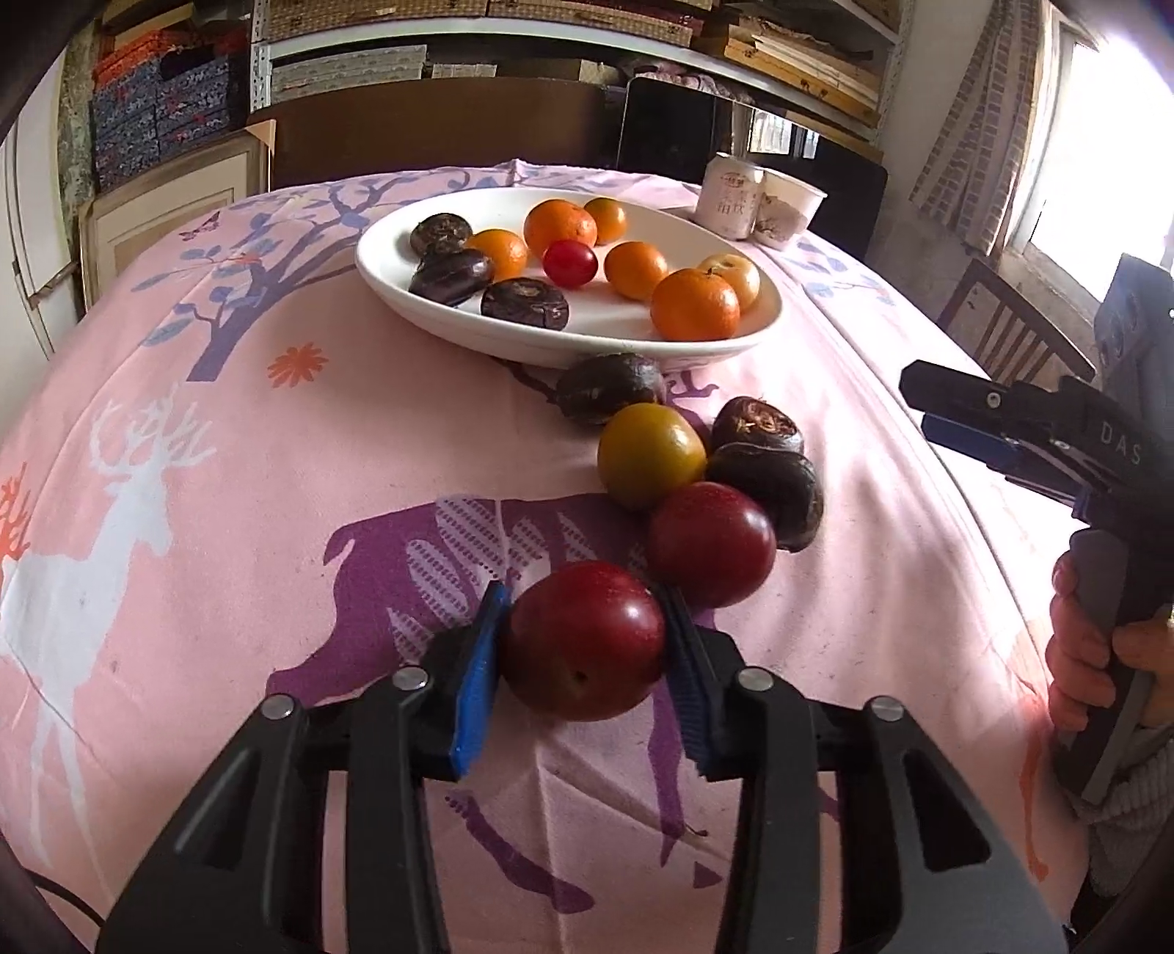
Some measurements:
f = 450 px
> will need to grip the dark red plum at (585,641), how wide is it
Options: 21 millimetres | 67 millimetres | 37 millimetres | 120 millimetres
37 millimetres
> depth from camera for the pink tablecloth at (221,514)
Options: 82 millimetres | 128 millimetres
128 millimetres
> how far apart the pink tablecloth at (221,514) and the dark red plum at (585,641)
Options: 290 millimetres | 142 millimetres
142 millimetres
